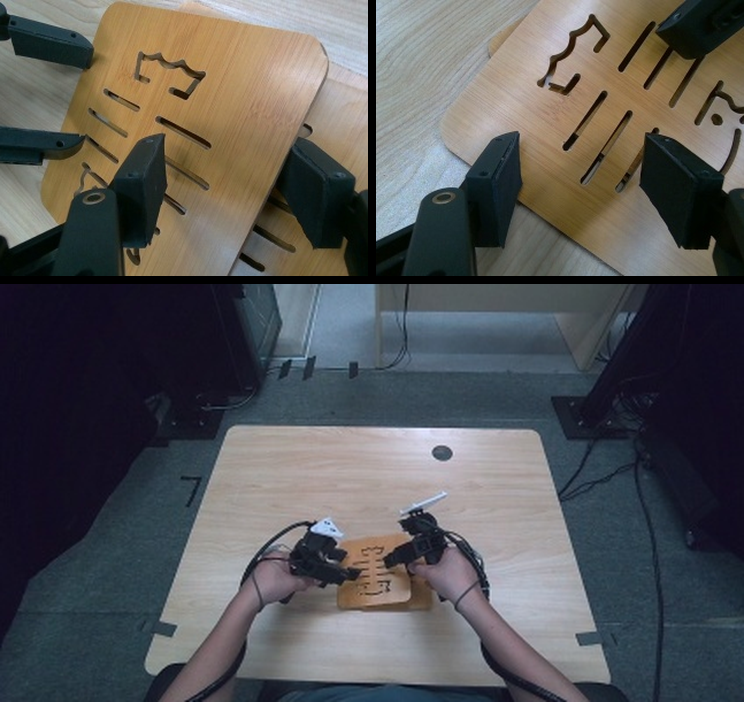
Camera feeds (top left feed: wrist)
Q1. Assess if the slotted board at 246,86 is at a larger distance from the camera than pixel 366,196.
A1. yes

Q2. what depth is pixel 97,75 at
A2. Close to 151 mm.

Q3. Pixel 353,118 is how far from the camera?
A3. It's 96 mm away.

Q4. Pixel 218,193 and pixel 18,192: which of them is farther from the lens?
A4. Pixel 18,192 is the farther one.

